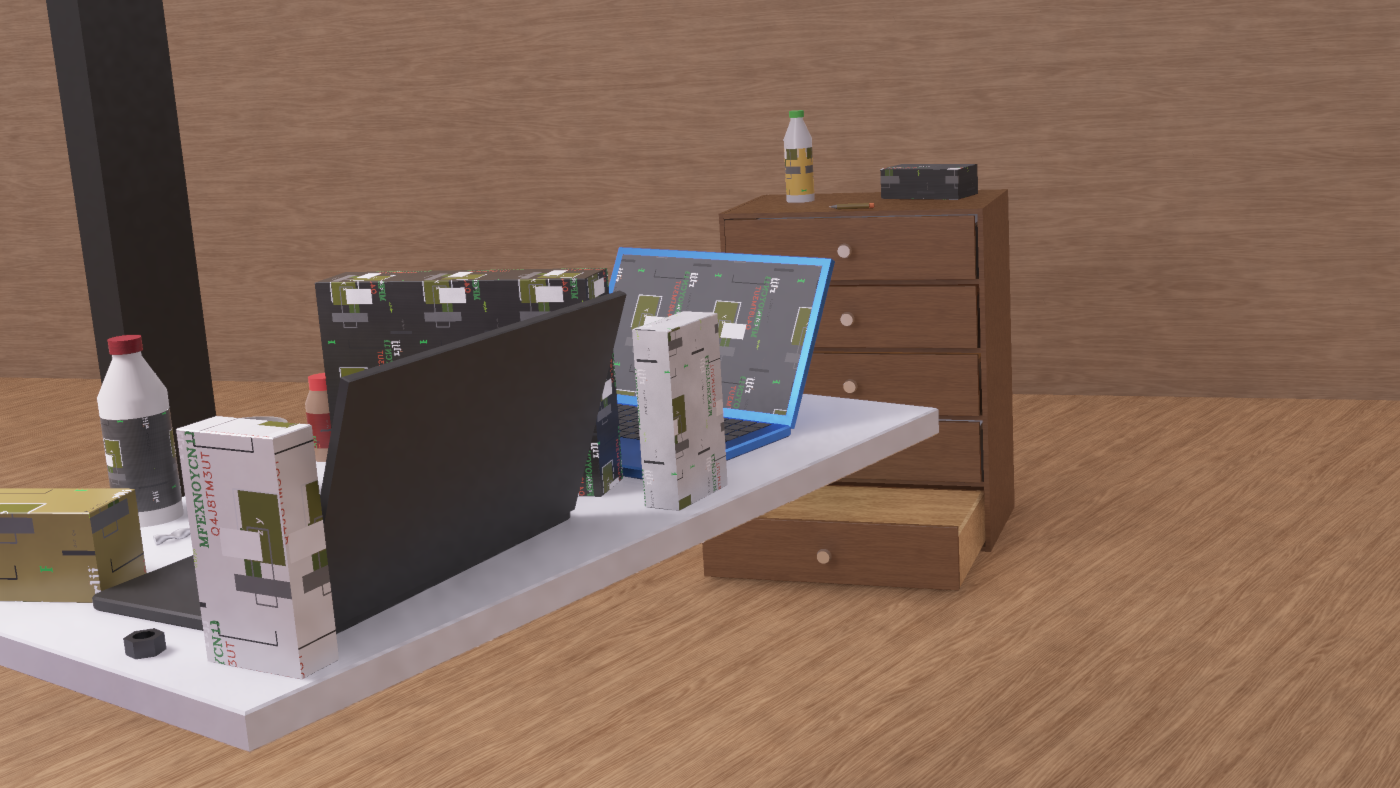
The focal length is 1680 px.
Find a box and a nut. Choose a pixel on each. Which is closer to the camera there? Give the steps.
Box: pixel (680, 409), depth ≈ 151.9 cm
Nut: pixel (144, 643), depth ≈ 124.6 cm
Depths: 124.6 < 151.9
Closer to the camera: nut
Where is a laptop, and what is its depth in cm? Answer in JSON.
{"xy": [438, 463], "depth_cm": 129.8}
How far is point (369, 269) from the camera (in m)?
5.145
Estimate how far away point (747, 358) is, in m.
1.822
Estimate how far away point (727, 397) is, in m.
1.823
